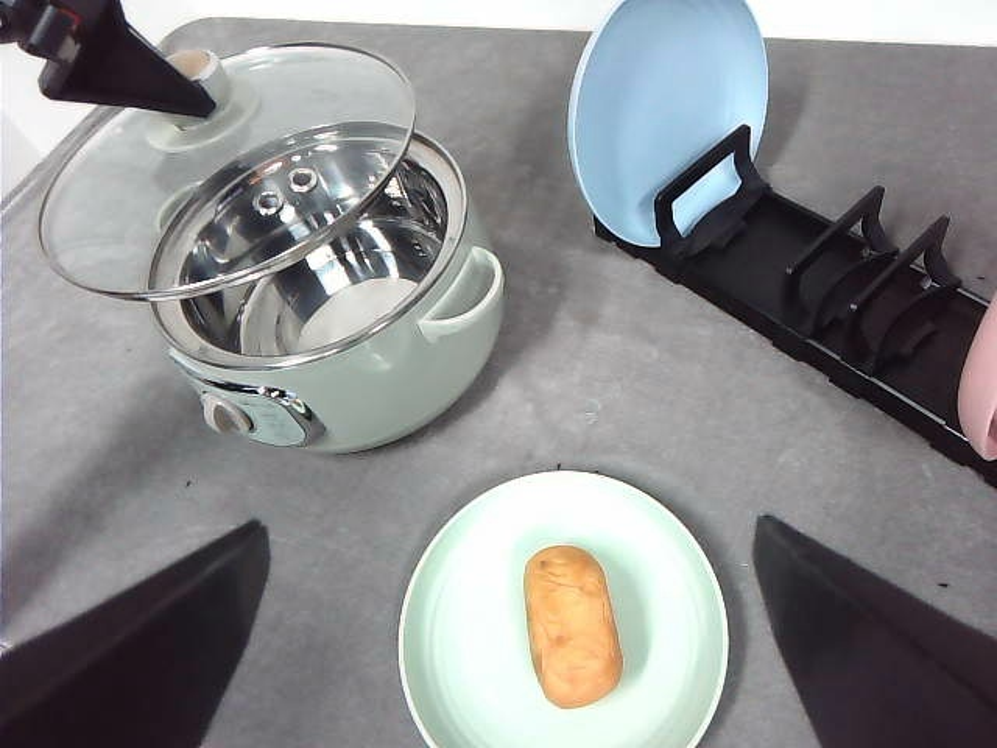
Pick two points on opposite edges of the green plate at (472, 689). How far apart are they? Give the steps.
Real span ≈ 19.9 cm
Edges: (402, 610), (723, 610)
Span in pixels = 723 - 402 = 321 px
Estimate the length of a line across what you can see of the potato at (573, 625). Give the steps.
Real span ≈ 4.8 cm
Edges: (530, 634), (612, 617)
Span in pixels = √((612 - 530)² + (634 - 617)²) = 84 px
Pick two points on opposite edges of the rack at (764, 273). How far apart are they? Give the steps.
Real span ≈ 11.7 cm
Edges: (793, 356), (879, 220)
Span in pixels = √((879 - 793)² + (356 - 220)²) = 161 px
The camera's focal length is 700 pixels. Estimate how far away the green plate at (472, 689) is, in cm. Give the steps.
Depth = focal length · real span / span in pixels = 700 · 19.9 / 321 = 43.4 cm
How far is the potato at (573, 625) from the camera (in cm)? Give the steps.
Depth = focal length · real span / span in pixels = 700 · 4.8 / 84 = 40.0 cm
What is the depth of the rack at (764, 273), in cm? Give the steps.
Depth = focal length · real span / span in pixels = 700 · 11.7 / 161 = 50.9 cm
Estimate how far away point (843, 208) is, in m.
0.594
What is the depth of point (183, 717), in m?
0.094
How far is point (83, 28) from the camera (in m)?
0.383
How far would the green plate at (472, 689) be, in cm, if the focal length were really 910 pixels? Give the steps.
Depth = focal length · real span / span in pixels = 910 · 19.9 / 321 = 56.4 cm
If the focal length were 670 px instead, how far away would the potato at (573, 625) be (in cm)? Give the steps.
Depth = focal length · real span / span in pixels = 670 · 4.8 / 84 = 38.3 cm
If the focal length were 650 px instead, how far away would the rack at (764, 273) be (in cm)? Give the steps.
Depth = focal length · real span / span in pixels = 650 · 11.7 / 161 = 47.2 cm
